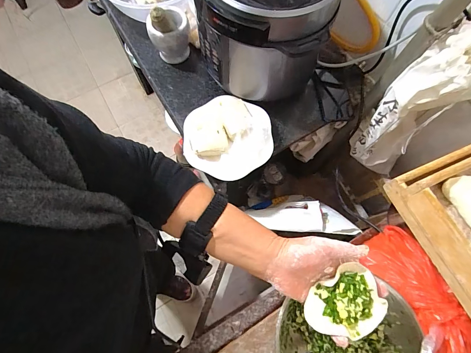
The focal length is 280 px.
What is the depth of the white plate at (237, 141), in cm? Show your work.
Edge pixels: (182, 139), (273, 139)
Real span: about 20.1 cm
Apparent span = 273 - 182 = 91 px
Depth = focal length * real span / apparent span = 280 * 20.1 / 91 = 61.8 cm
